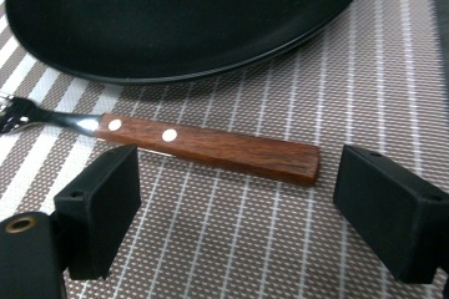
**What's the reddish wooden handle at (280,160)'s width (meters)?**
0.014 meters

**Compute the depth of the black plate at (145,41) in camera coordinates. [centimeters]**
14.8 centimeters

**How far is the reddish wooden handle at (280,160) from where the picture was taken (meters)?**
0.103 meters

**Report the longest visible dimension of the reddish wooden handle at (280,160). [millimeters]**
98 millimeters

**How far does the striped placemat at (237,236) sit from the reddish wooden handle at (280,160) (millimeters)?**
33 millimeters

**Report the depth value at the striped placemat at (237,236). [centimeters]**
10.2 centimeters

